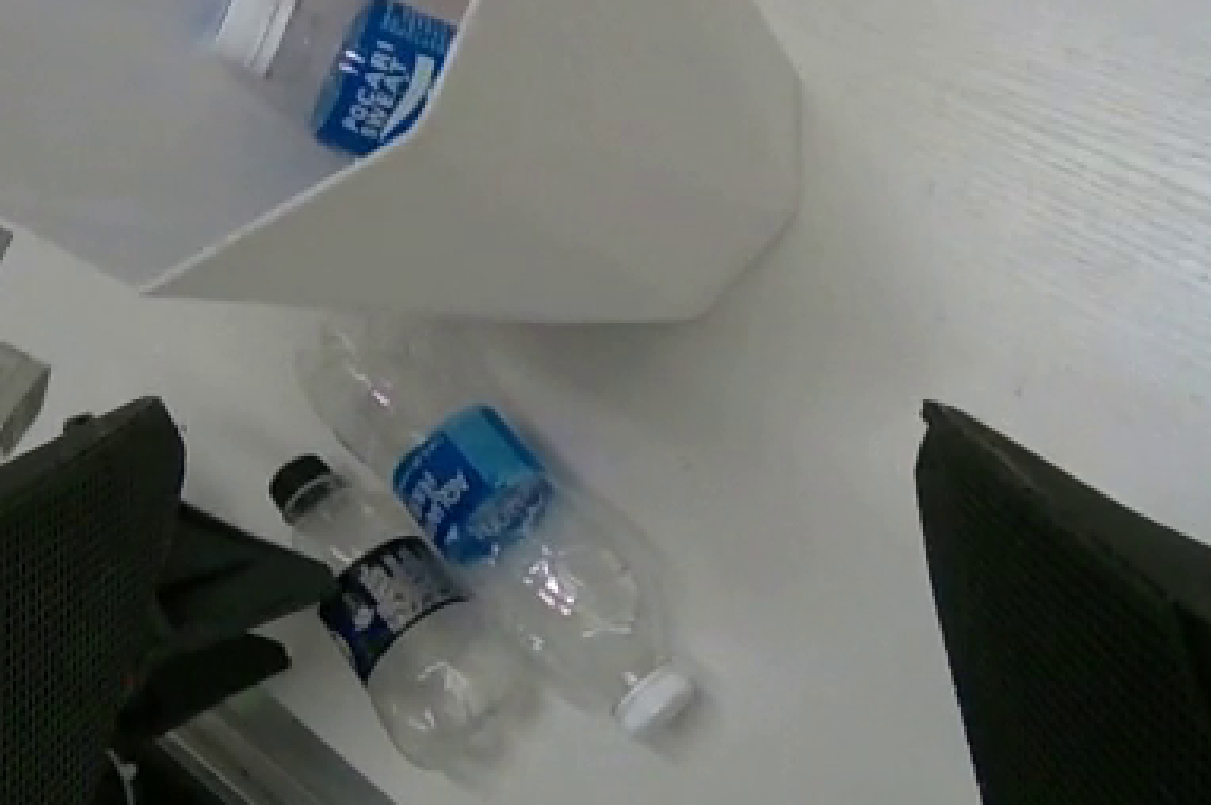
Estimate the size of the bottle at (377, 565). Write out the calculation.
Physical size ≈ 15.6 cm
Edges: (315, 458), (487, 754)
Size in the image = √((487 − 315)² + (754 − 458)²) = 342 px
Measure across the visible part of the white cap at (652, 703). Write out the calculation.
Physical size ≈ 3.1 cm
Edges: (626, 730), (684, 672)
Size in the image = √((684 − 626)² + (730 − 672)²) = 82 px
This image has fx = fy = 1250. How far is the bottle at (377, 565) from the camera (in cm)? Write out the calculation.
Depth = focal length × physical size / size in the image = 1250 × 15.6 / 342 = 57.0 cm
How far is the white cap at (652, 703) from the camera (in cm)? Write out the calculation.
Depth = focal length × physical size / size in the image = 1250 × 3.1 / 82 = 47.3 cm
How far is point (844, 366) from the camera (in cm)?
51.0
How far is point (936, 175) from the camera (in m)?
0.508
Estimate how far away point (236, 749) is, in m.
0.614
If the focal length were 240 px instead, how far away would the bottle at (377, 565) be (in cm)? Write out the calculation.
Depth = focal length × physical size / size in the image = 240 × 15.6 / 342 = 10.9 cm
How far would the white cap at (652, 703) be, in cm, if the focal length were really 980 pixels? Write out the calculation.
Depth = focal length × physical size / size in the image = 980 × 3.1 / 82 = 37.0 cm
